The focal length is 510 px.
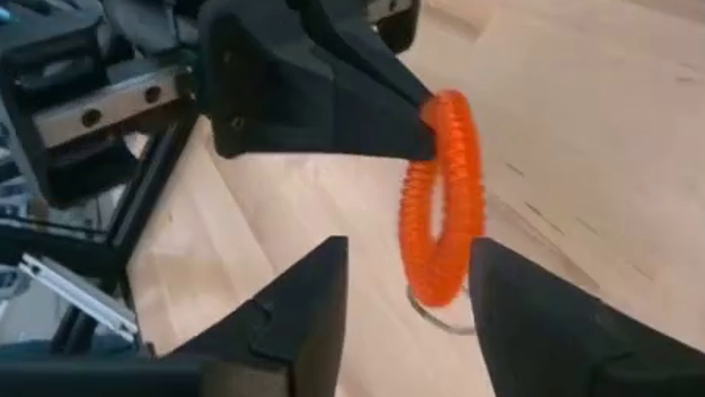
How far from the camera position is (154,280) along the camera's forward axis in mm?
561

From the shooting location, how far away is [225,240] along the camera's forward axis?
46.0 cm

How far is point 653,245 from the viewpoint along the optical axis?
0.193 m

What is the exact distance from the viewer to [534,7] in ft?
0.859

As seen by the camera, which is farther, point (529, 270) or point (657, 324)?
point (657, 324)

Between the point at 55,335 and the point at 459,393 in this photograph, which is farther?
the point at 55,335

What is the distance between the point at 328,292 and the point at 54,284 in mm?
590

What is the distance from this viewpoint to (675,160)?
0.193 meters

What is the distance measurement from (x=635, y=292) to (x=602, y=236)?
2.6 centimetres

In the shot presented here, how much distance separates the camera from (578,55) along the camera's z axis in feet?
0.773

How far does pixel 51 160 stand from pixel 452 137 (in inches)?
4.69

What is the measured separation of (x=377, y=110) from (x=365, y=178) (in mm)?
181

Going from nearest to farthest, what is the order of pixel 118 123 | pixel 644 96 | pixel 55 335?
pixel 118 123, pixel 644 96, pixel 55 335

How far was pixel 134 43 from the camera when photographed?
0.202 m

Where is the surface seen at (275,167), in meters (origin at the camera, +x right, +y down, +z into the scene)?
(-0.063, -0.026, 0.424)

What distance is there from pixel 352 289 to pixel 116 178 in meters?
0.173

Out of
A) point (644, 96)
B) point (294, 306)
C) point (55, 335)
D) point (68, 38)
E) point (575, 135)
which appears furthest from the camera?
point (55, 335)

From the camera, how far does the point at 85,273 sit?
0.613 m

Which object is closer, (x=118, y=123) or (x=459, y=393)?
(x=118, y=123)

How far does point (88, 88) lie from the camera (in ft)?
0.510

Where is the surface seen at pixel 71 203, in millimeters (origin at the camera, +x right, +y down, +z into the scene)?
(-92, 1, 170)

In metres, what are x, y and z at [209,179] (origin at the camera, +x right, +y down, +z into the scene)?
(-0.144, -0.020, 0.520)

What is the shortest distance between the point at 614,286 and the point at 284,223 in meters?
0.248
